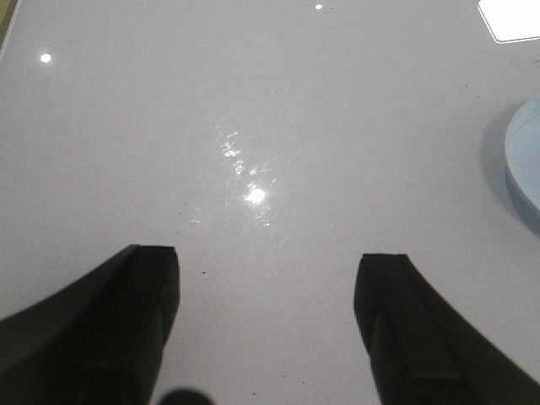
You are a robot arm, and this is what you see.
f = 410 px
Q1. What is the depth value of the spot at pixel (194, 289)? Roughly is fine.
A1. roughly 38 cm

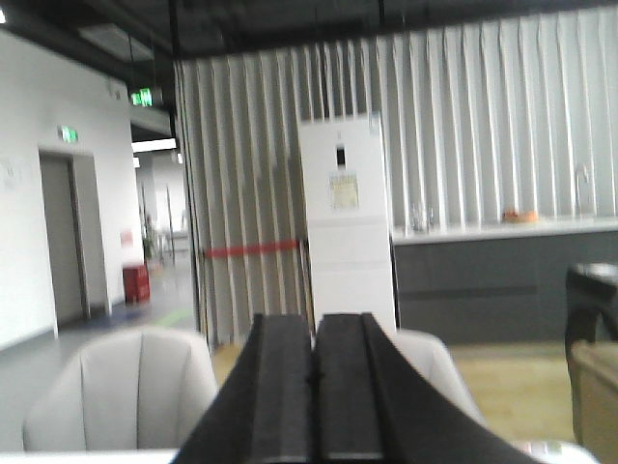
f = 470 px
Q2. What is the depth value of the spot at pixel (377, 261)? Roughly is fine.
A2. roughly 321 cm

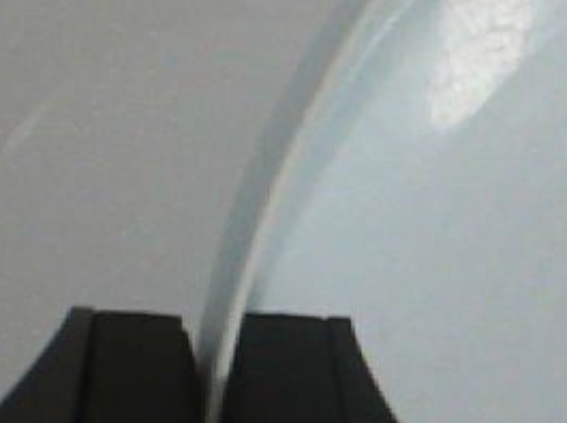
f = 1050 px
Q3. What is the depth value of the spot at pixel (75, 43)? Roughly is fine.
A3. roughly 21 cm

